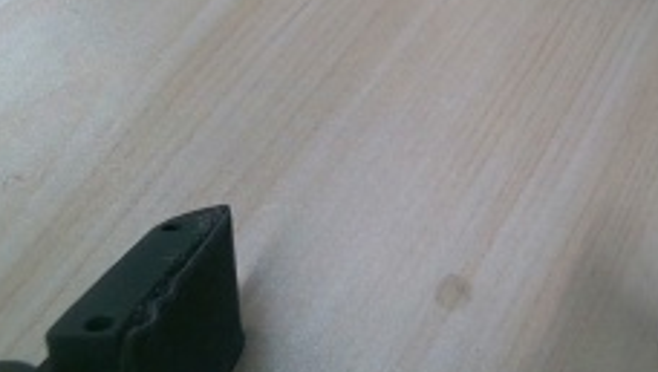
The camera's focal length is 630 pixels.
A string stretched from pixel x=316, y=338 to pixel x=607, y=310 would measure 5.0 cm.
In this image, the depth of pixel x=157, y=191 is roughly 12.1 cm.
Pixel x=316, y=338 sits 10.4 cm from the camera.
From pixel x=428, y=359 to pixel x=457, y=220 it is 2.7 cm.
Going straight from pixel x=145, y=258 to pixel x=301, y=223 covers 4.1 cm.
